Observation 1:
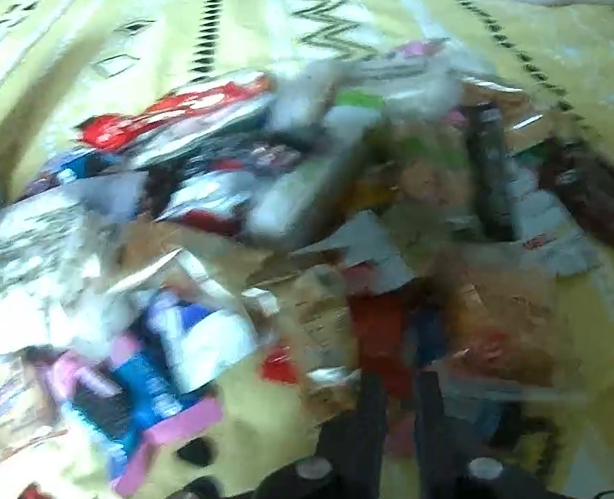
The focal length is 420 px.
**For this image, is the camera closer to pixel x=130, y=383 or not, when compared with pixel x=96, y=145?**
yes

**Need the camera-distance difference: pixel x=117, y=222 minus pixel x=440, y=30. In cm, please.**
-24.2 centimeters

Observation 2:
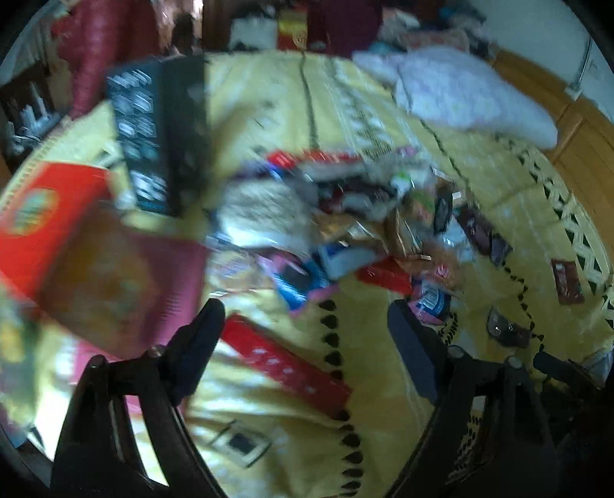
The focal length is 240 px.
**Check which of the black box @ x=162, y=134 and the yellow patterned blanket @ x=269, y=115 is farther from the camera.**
the yellow patterned blanket

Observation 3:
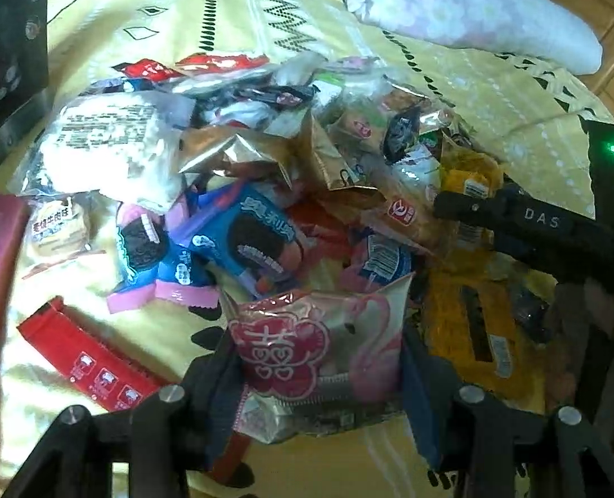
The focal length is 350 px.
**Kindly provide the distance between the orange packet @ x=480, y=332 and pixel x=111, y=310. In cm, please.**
22.1 centimeters

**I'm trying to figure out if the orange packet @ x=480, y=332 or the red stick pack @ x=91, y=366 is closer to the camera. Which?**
the red stick pack

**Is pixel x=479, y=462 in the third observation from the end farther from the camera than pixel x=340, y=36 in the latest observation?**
no

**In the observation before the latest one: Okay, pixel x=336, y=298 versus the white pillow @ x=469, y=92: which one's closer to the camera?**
pixel x=336, y=298

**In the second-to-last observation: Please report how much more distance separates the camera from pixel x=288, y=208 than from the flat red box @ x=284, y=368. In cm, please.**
3.8 centimeters

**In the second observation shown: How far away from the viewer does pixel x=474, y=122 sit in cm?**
53.2 centimeters

